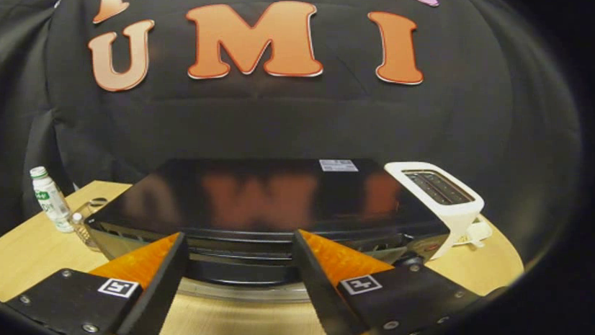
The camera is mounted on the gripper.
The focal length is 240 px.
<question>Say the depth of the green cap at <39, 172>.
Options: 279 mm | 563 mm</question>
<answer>279 mm</answer>
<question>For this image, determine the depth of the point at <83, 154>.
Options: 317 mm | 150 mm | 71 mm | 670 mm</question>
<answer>670 mm</answer>
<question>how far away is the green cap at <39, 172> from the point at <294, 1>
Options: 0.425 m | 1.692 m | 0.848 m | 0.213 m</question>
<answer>0.848 m</answer>
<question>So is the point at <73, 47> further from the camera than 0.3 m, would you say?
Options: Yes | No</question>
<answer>Yes</answer>
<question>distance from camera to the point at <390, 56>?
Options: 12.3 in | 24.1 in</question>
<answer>24.1 in</answer>
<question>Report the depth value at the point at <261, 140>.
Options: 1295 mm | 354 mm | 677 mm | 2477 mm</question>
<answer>677 mm</answer>
